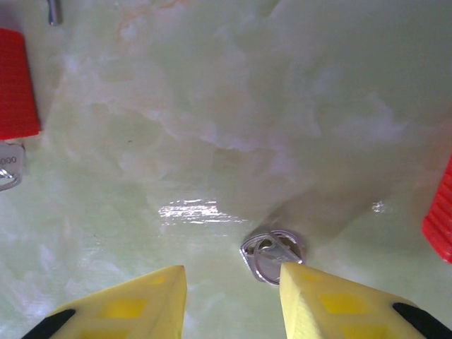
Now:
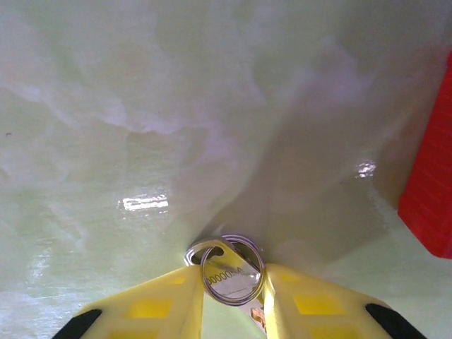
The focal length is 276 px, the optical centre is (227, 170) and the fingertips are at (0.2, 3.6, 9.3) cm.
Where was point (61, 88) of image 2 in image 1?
[174, 113]
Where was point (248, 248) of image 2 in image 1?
[295, 245]
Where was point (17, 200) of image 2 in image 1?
[124, 190]
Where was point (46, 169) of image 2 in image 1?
[151, 169]
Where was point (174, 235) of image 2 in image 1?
[236, 229]
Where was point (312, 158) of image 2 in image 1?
[353, 180]
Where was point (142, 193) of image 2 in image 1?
[218, 194]
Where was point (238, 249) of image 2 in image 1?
[286, 245]
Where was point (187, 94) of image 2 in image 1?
[264, 125]
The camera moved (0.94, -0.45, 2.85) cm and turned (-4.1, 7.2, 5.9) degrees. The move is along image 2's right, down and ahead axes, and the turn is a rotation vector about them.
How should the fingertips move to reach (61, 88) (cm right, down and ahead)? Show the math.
In image 1: (174, 113)
Lens distortion: small
Without the rotation = (174, 113) rotated by (4.1, -7.2, -5.9) degrees = (129, 98)
Shift in x = 129 - 61 = 68 px
Pixels from centre = 129 - 227 = -98 px
Depth = (focal length * move right - pixels from centre * move ahead) / shift = (276 * 0.94 - (-98) * 2.85) / 68 = (259.44 - (-279.3)) / 68 = 538.74 / 68 = 7.9 cm
Right of the camera = (x - centre x) * depth / focal length = (61 - 227) * 7.9 / 276 = -4.8 cm
Down from the camera = (y - centre y) * depth / focal length = (88 - 170) * 7.9 / 276 = -2.3 cm
From the fingertips = (right, down, depth) - fingertips = (-4.8, -2.3, 7.9) - (0.2, 3.6, 9.3) = (-5.0, -5.9, -1.4) cm
If I closed now, would that point be between the fingertips? no
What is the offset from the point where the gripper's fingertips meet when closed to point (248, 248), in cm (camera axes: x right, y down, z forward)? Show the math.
In image 1: (295, 245)
Lens distortion: small
Without the rotation = (295, 245) rotated by (4.1, -7.2, -5.9) degrees = (264, 217)
Shift in y = 217 - 248 = -31 px
Pixels from centre = 217 - 170 = 47 px
Depth = (focal length * move down - pixels from centre * move ahead) / shift = (276 * (-0.45) - 47 * 2.85) / (-31) = (-124.2 - 133.95) / (-31) = -258.15 / (-31) = 8.3 cm
Right of the camera = (x - centre x) * depth / focal length = (248 - 227) * 8.3 / 276 = 0.6 cm
Down from the camera = (y - centre y) * depth / focal length = (248 - 170) * 8.3 / 276 = 2.3 cm
From the fingertips = (right, down, depth) - fingertips = (0.6, 2.3, 8.3) - (0.2, 3.6, 9.3) = (0.4, -1.3, -1.0) cm
If I closed now, would that point be between the fingertips? maybe
